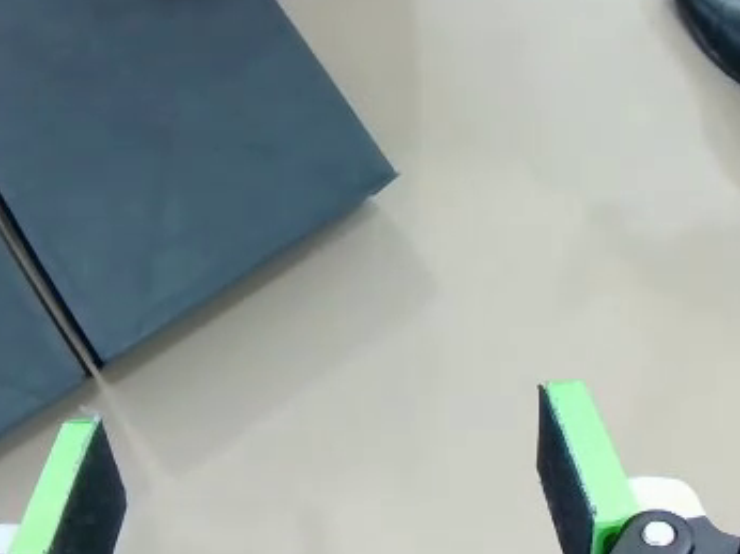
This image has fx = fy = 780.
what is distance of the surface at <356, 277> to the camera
It's about 52.3 centimeters away.
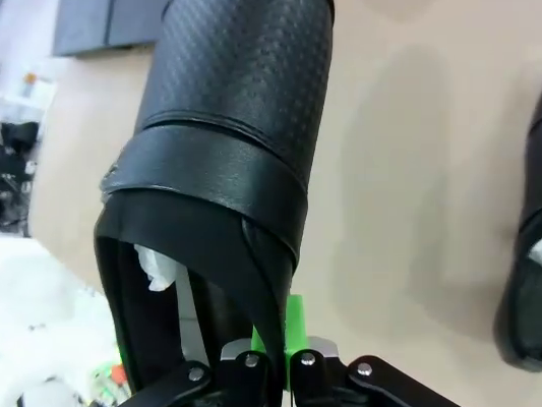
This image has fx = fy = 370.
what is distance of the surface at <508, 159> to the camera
It's about 29.3 centimeters away.
